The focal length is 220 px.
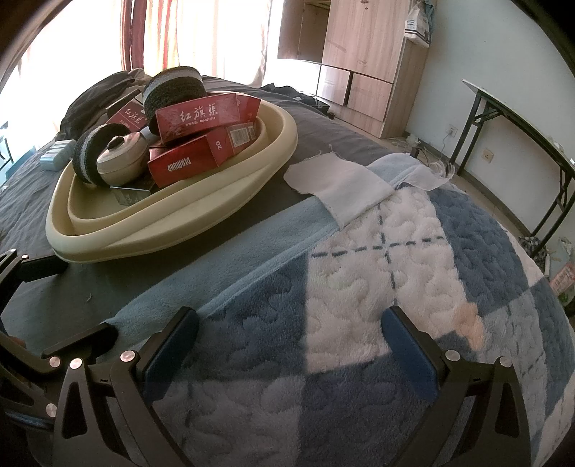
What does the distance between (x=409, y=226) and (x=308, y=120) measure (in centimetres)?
19.9

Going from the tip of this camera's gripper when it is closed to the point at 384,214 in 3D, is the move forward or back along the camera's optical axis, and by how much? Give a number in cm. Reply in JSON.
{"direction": "forward", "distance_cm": 2.1}

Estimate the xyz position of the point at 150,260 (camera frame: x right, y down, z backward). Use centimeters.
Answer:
(-9.7, 1.1, -13.2)

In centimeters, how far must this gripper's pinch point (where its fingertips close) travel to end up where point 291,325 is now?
2.6

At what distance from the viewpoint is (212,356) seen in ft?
0.307

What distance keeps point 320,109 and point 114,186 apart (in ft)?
5.570

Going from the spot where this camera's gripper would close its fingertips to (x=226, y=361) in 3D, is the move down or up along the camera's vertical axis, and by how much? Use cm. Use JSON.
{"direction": "down", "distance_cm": 1.9}

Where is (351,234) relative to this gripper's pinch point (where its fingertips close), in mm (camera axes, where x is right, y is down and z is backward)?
(38, -43, -10)

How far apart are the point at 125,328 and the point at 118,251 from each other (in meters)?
0.050

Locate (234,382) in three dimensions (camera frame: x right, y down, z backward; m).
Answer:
(-0.025, 0.063, -0.086)

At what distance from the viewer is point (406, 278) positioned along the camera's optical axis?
0.381ft

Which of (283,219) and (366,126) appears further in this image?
(366,126)

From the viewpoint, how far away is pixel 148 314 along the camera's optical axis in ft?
0.340

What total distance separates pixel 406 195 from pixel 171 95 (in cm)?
22.2

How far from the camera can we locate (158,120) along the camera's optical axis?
0.108 m

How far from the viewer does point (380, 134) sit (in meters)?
1.400

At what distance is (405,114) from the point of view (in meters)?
1.380

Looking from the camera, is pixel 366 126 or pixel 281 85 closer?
pixel 366 126

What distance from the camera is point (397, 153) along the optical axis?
0.700ft

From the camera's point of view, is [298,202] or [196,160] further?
[298,202]

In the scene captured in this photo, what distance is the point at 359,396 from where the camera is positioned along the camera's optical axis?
0.080 m

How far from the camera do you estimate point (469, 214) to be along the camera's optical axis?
15.1cm

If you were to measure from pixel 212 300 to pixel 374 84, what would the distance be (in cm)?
172.1

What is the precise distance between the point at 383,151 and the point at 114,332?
292 mm

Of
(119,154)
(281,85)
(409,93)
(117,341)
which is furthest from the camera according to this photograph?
(281,85)

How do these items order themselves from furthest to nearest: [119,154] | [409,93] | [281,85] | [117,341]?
[281,85], [409,93], [119,154], [117,341]

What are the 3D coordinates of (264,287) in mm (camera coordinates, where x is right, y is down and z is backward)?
(-13, 23, -117)
